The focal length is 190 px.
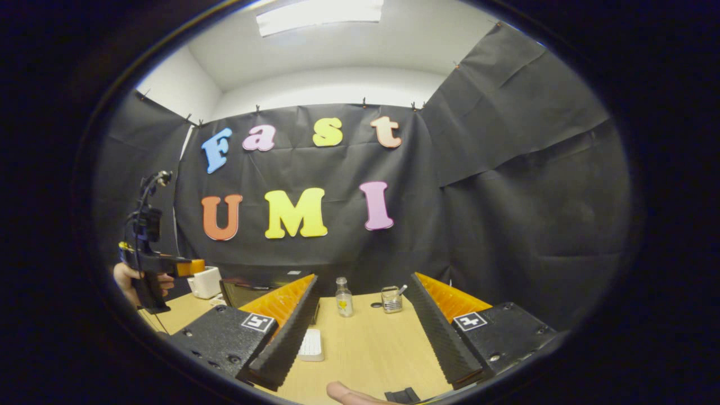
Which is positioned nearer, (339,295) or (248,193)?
(339,295)

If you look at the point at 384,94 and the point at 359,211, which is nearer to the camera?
the point at 359,211

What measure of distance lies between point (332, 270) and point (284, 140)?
96.8 cm

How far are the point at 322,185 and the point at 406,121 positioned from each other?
83.3cm

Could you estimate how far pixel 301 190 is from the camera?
3.293 feet

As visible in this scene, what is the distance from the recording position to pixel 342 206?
1.017 m

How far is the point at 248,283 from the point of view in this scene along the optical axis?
52.3cm

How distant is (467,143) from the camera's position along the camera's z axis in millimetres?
789

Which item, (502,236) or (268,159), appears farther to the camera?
(268,159)

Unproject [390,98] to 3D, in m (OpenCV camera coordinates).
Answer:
(0.253, -1.061, 1.286)

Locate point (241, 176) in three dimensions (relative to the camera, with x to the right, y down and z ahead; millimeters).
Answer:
(-761, -211, 944)

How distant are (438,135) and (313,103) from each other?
3.240 ft

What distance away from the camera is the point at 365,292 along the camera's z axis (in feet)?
3.084

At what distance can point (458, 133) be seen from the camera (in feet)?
2.762

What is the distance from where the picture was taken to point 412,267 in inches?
38.96

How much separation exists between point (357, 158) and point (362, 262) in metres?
0.703

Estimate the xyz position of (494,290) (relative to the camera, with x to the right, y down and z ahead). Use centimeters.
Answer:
(62.9, 45.0, 58.6)

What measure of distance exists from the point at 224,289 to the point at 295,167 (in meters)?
0.848

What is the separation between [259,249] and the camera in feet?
2.935

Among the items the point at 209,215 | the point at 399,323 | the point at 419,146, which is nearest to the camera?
the point at 399,323

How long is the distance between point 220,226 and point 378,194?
1004 millimetres

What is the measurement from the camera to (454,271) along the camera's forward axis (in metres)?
0.913

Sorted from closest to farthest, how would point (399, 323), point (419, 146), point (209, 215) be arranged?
point (399, 323) < point (209, 215) < point (419, 146)
